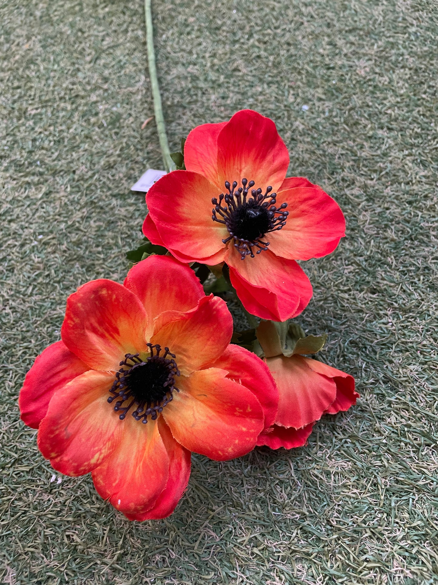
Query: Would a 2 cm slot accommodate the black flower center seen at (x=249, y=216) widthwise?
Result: nope
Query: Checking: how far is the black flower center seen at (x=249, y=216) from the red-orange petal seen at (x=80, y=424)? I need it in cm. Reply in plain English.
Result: The Euclidean distance from the black flower center seen at (x=249, y=216) to the red-orange petal seen at (x=80, y=424) measures 10.7 cm.
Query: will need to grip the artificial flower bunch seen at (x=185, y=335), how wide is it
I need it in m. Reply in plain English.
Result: The artificial flower bunch seen at (x=185, y=335) has a width of 0.153 m.
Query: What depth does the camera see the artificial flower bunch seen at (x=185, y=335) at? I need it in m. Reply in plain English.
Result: The artificial flower bunch seen at (x=185, y=335) is at a depth of 0.241 m.
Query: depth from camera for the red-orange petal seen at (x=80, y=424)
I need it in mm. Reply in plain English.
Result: The depth of the red-orange petal seen at (x=80, y=424) is 228 mm.
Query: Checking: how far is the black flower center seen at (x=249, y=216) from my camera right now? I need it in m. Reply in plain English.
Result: The depth of the black flower center seen at (x=249, y=216) is 0.256 m.
